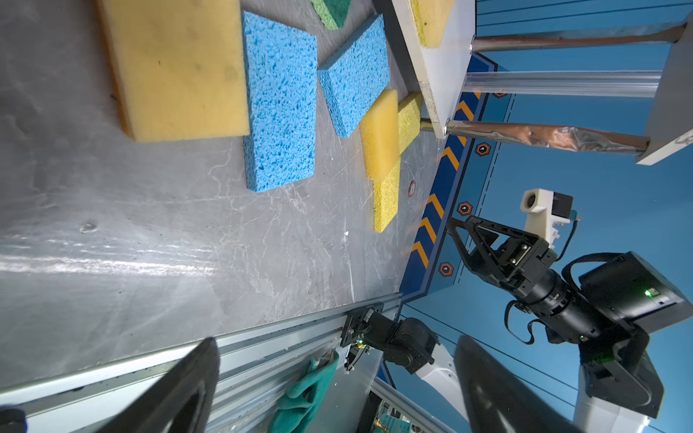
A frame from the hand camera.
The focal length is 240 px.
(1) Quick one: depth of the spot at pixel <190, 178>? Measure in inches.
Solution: 6.8 in
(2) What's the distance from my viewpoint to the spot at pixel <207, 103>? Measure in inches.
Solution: 5.9 in
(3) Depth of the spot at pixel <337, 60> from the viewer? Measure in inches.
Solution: 9.6 in
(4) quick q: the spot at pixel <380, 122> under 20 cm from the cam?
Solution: No
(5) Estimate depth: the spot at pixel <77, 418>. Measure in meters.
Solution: 0.157 m
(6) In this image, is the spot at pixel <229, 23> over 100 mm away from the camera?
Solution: Yes
